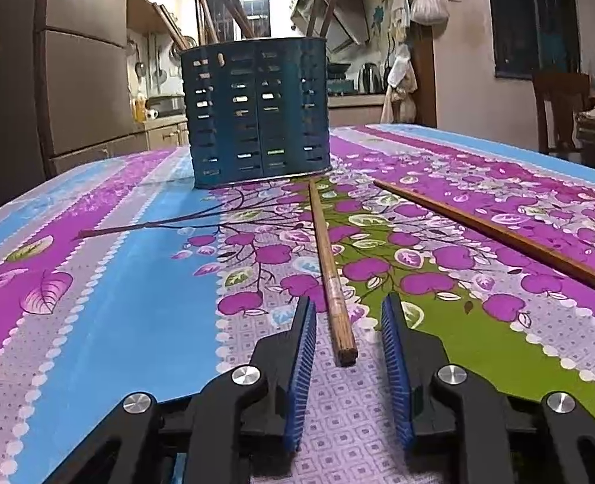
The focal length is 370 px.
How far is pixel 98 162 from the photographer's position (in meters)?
0.704

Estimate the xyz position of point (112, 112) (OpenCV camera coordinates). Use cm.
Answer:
(-66.5, -43.1, 111.2)

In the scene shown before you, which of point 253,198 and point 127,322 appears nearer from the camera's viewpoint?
point 127,322

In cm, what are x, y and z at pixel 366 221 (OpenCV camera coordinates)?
(4.4, -1.3, 23.0)

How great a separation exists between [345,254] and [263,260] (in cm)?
4.3

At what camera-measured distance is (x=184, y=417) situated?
0.078 m

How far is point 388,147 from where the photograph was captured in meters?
0.494

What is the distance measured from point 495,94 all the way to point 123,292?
1861 millimetres

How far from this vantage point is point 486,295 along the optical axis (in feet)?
0.450

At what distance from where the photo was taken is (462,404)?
2.66 inches

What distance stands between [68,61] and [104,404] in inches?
42.14

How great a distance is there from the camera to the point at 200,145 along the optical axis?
346 mm

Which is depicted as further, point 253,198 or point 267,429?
point 253,198

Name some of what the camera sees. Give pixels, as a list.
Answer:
- tabletop (466, 145)

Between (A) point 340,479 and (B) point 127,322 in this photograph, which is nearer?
(A) point 340,479

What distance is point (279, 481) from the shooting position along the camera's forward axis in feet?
0.247

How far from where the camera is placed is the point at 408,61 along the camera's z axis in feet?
4.846

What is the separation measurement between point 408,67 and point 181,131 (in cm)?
164.3
